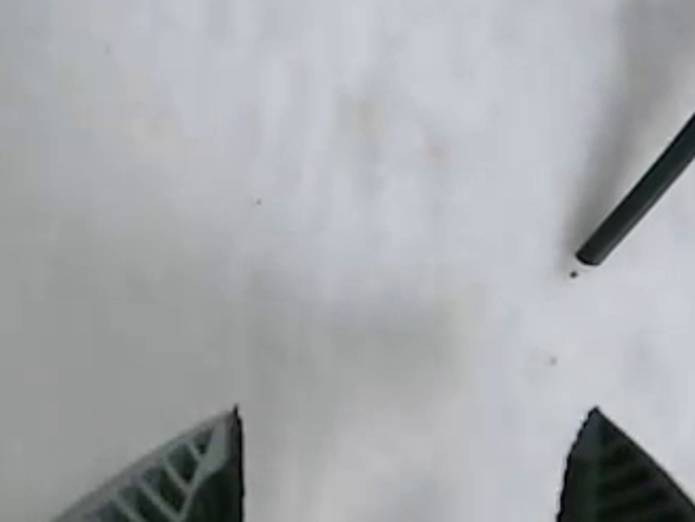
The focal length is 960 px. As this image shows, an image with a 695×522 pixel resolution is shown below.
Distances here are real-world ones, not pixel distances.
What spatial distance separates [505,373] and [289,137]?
51 mm

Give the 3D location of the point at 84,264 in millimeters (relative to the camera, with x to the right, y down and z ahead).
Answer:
(-45, 1, 165)

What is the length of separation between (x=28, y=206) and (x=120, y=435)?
0.141 ft

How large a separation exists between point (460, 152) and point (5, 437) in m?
0.09

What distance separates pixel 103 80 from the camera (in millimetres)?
164

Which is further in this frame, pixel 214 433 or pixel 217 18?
pixel 217 18

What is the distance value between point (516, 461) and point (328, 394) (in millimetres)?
31

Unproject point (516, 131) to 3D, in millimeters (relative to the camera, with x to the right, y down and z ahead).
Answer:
(26, -20, 150)

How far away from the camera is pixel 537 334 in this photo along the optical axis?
150 millimetres

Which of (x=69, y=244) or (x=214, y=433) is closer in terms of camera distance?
(x=214, y=433)

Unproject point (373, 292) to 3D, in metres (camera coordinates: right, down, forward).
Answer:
(0.004, 0.005, 0.155)

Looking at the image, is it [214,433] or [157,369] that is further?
[157,369]

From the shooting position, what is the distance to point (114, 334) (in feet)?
0.54

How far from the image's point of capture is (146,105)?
0.532 ft

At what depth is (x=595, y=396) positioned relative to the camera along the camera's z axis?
14.8 centimetres

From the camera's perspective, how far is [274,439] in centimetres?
15.8

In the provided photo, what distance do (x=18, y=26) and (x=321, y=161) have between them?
0.06 metres

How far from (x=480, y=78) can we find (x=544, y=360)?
0.04m

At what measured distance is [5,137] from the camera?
0.549 ft

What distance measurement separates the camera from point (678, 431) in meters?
0.15

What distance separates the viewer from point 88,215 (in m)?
0.16
